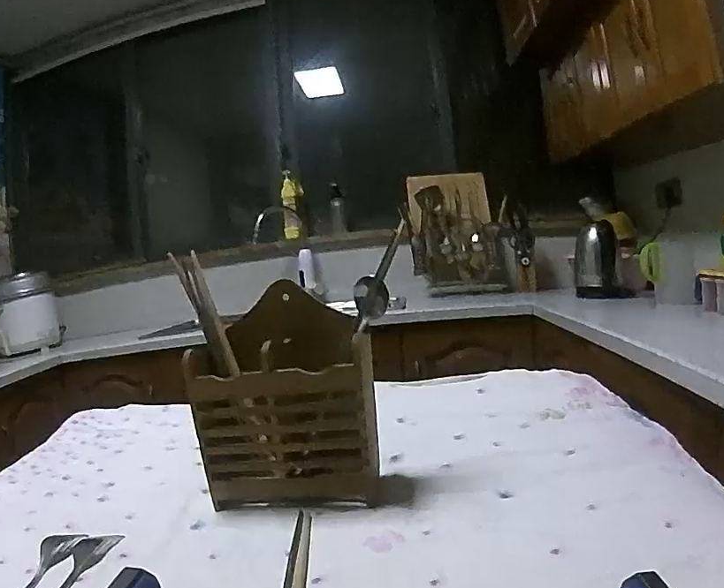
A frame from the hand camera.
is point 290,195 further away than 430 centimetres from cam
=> no
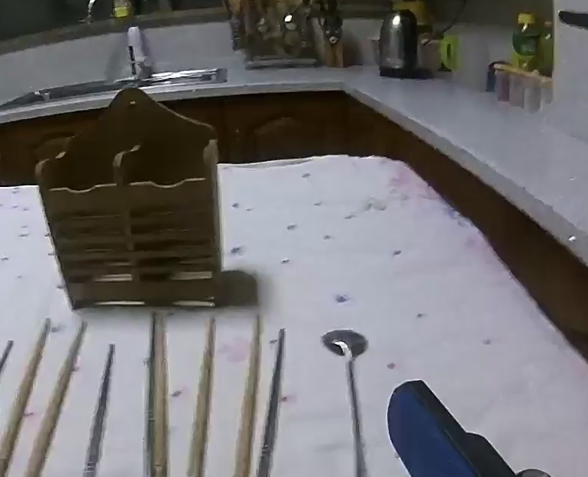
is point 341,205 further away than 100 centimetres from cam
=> no
